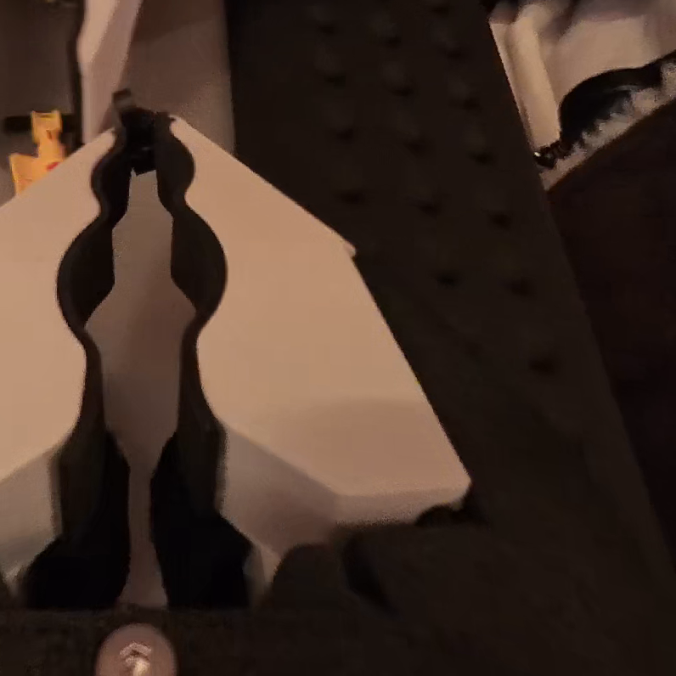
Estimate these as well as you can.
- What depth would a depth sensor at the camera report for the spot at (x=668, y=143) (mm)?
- 218 millimeters
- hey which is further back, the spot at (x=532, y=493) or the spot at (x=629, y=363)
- the spot at (x=629, y=363)
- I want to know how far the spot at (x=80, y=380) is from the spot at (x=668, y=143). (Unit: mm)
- 196 millimeters
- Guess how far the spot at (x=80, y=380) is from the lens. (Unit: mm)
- 75 millimeters
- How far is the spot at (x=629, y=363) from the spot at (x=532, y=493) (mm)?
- 174 millimeters
